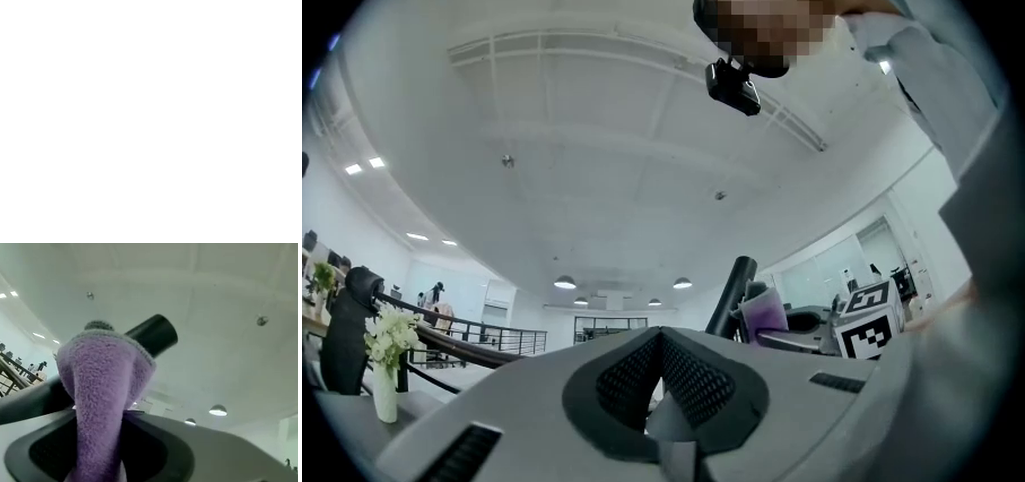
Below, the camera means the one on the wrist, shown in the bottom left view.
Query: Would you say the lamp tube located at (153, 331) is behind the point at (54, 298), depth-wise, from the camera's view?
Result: no
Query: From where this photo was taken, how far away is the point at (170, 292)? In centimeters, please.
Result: Depth: 256.1cm.
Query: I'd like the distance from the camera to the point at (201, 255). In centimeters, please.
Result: 182.4cm.
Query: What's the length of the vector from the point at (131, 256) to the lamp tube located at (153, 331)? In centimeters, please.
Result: Around 268.0cm, point to point.
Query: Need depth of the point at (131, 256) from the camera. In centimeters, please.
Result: It's 201.6cm away.
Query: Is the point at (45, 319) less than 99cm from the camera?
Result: no
